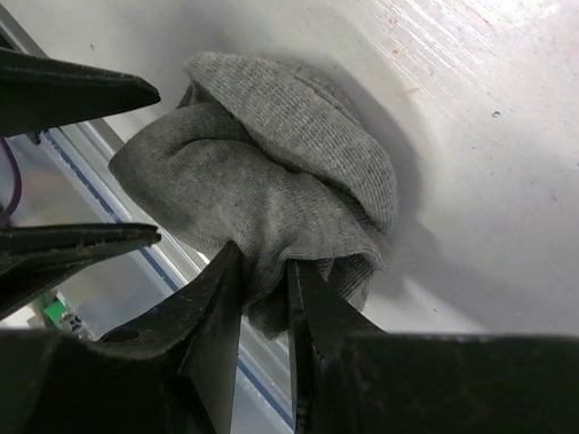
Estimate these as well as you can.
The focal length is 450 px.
Operator: Find the distance between the grey sock at column 274, row 168 and the camera. A rough figure will do. Tell me briefly.
Robot: About 14 cm from the camera.
Operator: what's the real distance the point at column 528, row 45 to the point at column 254, row 305
A rough figure will do. Tell me briefly.
Robot: 10 cm
Operator: Let me know the depth of the point at column 2, row 363. A rough figure will do. Tell me briefly.
Robot: 3 cm from the camera.
Operator: How do the point at column 254, row 305 and the point at column 206, row 308 compare, which is closer to the camera? Tell me briefly.
Robot: The point at column 206, row 308, by the look of it.
Operator: what's the real distance the point at column 206, row 308 to the grey sock at column 274, row 168
A rough figure will do. Tell me briefly.
Robot: Close to 6 cm.
Operator: The point at column 2, row 363 and the point at column 248, row 83: distance? A rough figure will do. Tell me briefly.
Robot: roughly 10 cm
Operator: What distance separates the point at column 528, row 45 from the camera? A rough figure will do. Tell me briefly.
Robot: 9 cm or so.
Operator: So how much further back is the point at column 185, row 101 than the point at column 500, row 329, then? A rough figure will do. Tell me briefly.
Robot: It's 2 cm deeper.
